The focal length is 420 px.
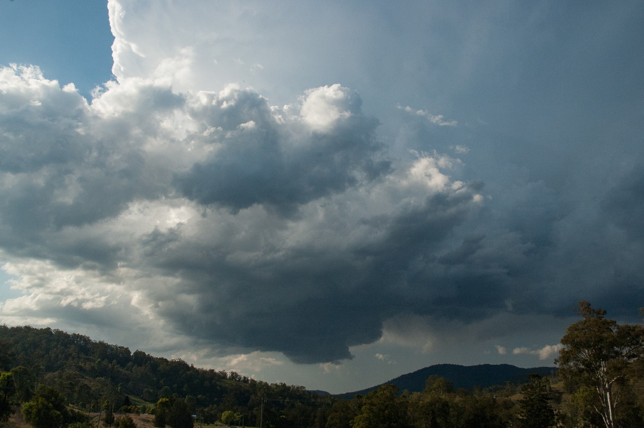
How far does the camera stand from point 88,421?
3048 inches

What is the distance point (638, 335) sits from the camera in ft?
150

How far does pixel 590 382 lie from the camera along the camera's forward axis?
1945 inches

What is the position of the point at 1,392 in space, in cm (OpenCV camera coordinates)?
(-4357, 2421, 5725)

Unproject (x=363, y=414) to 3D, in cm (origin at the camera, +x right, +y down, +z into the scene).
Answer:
(659, 3185, 6630)

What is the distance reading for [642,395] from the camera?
52.3 m

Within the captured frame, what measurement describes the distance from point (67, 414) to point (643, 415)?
9981 cm

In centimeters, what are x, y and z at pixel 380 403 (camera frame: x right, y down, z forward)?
(932, 2987, 6572)

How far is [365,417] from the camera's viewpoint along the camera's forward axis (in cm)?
6518

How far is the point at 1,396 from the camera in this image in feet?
181

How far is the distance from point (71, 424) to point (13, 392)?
19688mm

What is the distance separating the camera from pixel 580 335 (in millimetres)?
47359

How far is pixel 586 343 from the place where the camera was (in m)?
46.7

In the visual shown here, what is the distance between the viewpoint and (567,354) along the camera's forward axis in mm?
48420

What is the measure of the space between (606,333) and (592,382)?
752 cm

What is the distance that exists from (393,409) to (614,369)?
3224 cm

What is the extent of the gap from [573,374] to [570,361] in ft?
5.32
